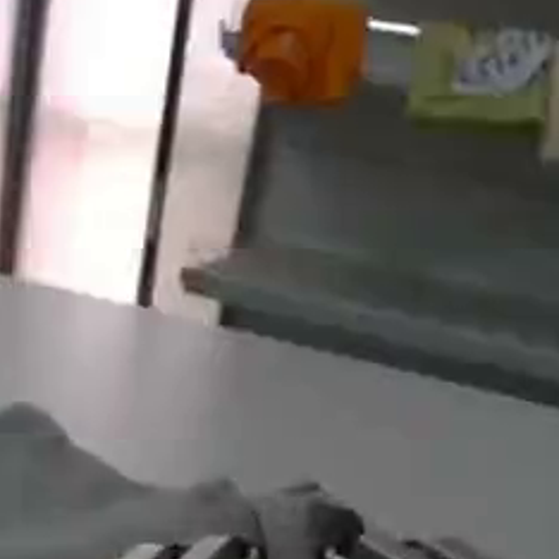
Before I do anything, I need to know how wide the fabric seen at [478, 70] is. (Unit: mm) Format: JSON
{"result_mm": 123}

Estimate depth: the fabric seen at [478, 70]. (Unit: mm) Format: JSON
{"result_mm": 1083}

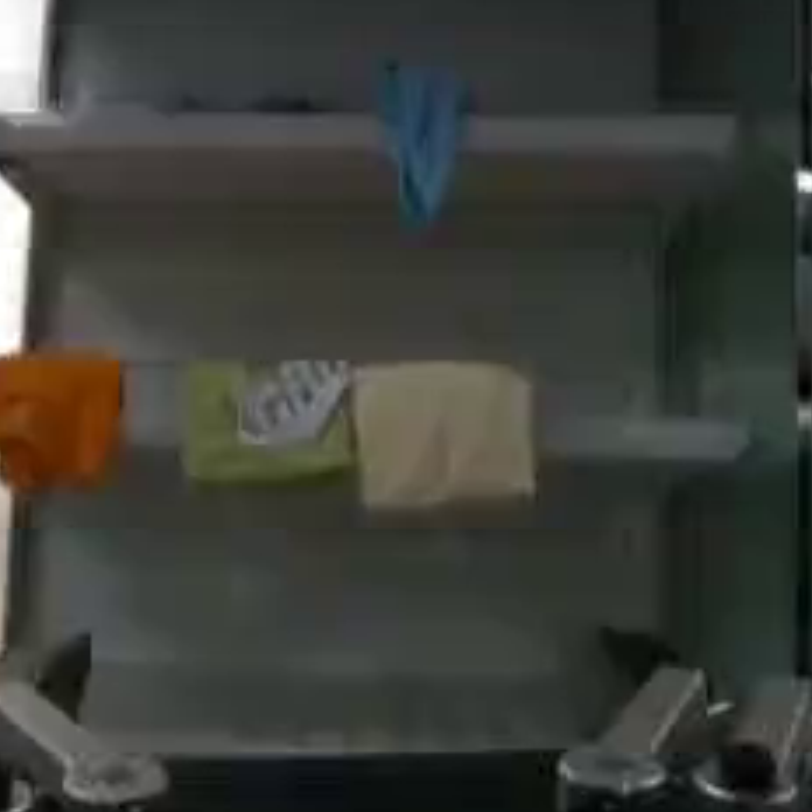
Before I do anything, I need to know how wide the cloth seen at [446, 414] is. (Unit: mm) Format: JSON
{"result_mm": 184}

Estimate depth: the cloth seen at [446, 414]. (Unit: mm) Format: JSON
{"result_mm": 1260}

